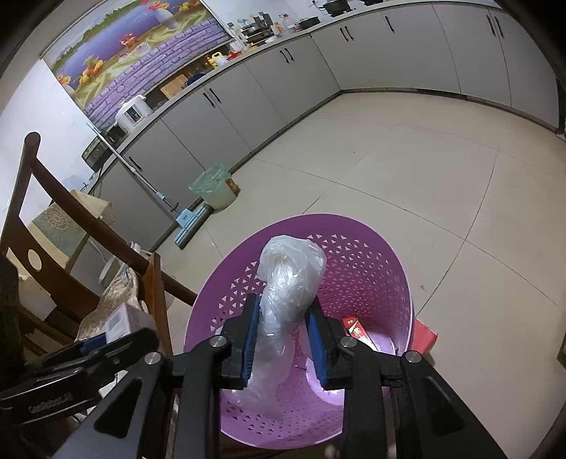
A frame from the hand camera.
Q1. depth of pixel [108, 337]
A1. around 4.9 inches

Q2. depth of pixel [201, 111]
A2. around 49.2 inches

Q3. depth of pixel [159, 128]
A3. around 45.6 inches

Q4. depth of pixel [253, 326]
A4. around 3.6 inches

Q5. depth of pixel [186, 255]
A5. around 47.7 inches

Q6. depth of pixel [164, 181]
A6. around 53.3 inches

